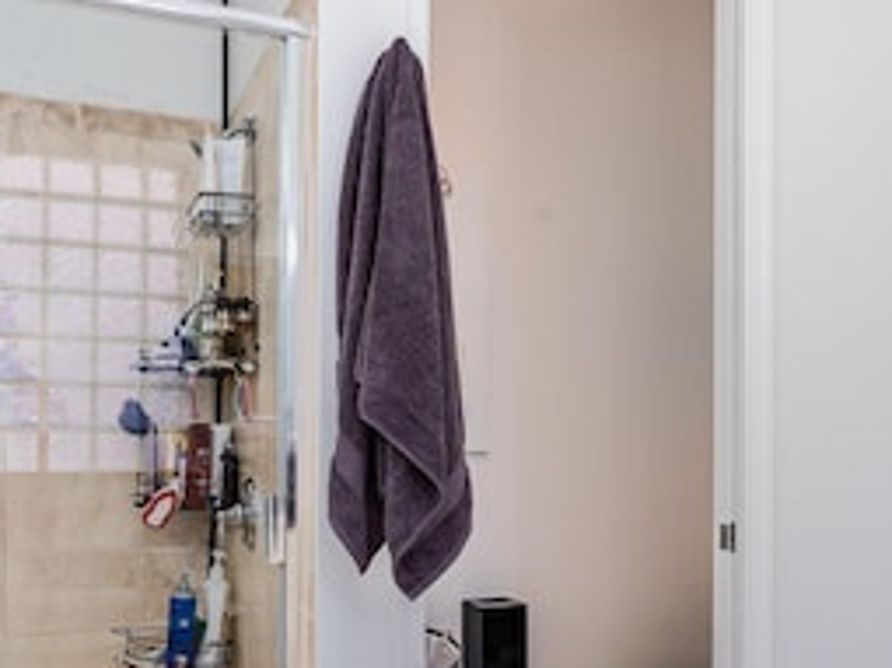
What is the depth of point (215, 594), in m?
2.146
